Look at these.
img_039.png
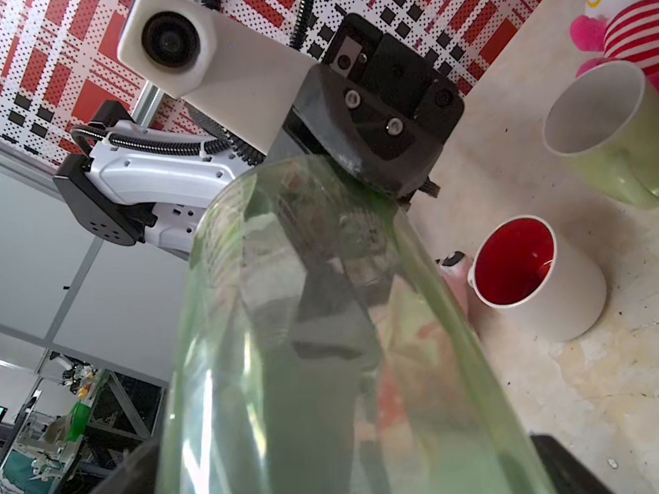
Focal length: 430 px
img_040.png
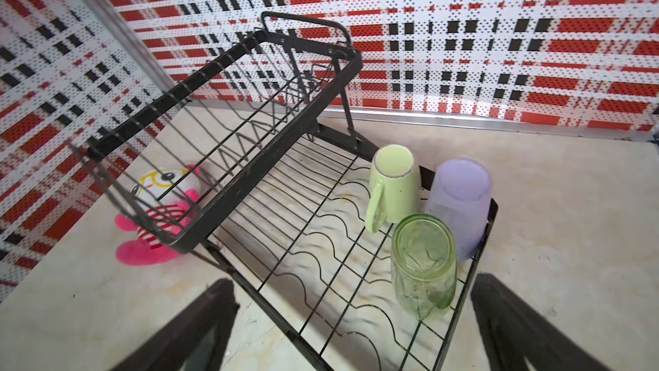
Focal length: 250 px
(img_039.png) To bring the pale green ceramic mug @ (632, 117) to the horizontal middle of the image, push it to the left.
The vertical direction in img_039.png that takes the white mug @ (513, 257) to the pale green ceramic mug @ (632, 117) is up.
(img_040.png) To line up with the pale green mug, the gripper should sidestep right.
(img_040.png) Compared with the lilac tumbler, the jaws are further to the left in the image.
